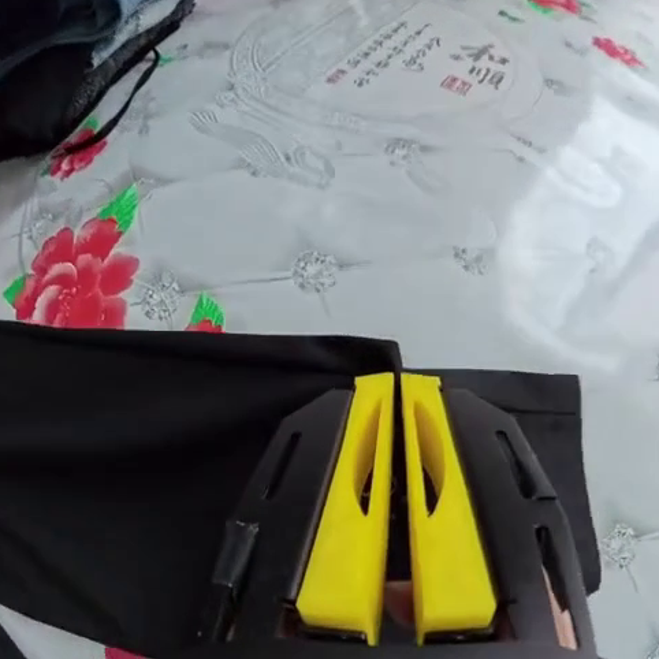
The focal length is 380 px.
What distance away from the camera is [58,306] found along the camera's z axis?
0.30 m

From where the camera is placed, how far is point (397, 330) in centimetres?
26.4

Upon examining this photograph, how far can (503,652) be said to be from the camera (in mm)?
38

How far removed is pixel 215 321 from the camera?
10.95 inches
